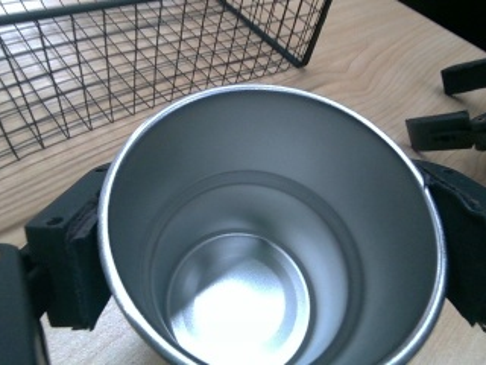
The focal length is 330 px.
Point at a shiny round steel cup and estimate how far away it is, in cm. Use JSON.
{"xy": [274, 256], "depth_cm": 12.9}
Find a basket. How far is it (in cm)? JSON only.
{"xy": [22, 41], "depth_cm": 23.0}
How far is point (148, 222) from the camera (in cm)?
9.0
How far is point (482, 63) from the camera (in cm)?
26.5
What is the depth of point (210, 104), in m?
0.088
